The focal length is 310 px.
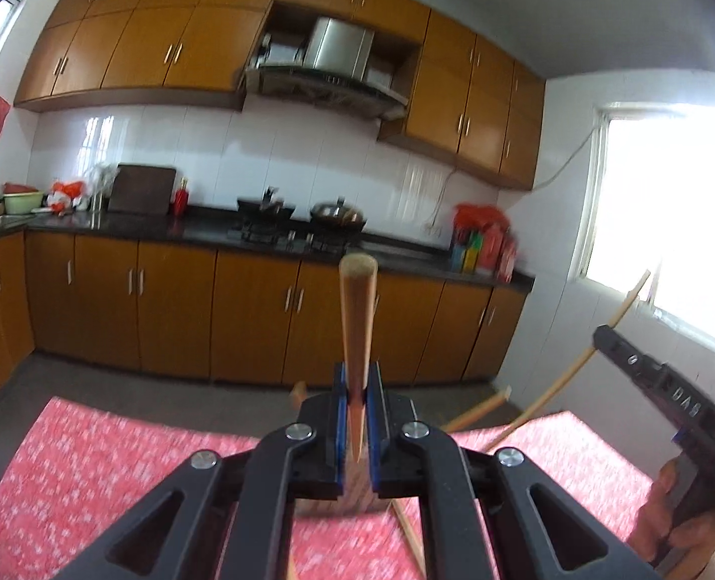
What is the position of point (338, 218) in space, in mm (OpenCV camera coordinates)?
(-95, -364, 1550)

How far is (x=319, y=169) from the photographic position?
70.85 inches

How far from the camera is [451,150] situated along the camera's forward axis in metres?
1.642

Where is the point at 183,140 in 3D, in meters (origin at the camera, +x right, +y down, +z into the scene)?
(-1.033, -0.900, 1.468)

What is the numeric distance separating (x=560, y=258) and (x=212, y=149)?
2276 mm

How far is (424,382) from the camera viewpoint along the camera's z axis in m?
1.854

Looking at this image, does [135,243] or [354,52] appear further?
[354,52]

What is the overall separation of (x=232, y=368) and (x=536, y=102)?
270.1 cm

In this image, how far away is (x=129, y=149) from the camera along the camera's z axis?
1.356m

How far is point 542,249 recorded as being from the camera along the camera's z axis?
1.829 m

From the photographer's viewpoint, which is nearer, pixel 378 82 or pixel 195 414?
pixel 195 414

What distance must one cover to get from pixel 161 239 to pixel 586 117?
2603 millimetres

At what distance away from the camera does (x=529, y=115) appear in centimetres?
173.3

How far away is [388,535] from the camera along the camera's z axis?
0.307 metres

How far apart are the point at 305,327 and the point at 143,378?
0.928 metres

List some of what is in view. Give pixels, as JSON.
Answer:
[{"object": "red patterned table", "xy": [106, 471]}, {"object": "wooden chopstick", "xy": [355, 320]}]

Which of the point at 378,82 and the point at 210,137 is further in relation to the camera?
the point at 378,82

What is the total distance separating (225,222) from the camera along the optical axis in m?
1.601
